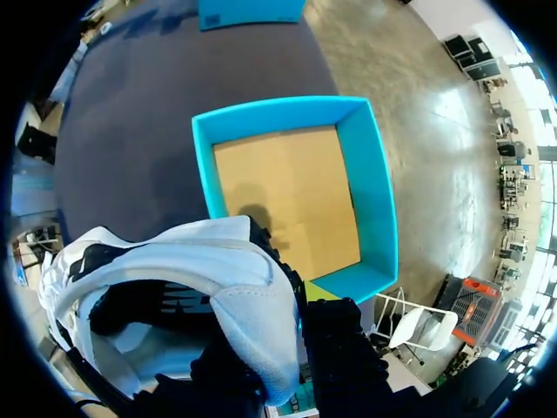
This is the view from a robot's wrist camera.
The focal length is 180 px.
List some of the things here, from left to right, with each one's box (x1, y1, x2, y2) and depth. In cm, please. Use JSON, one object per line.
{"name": "blue open box", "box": [192, 96, 398, 303], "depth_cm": 34.1}
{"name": "white folding chair", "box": [372, 288, 458, 351], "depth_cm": 110.0}

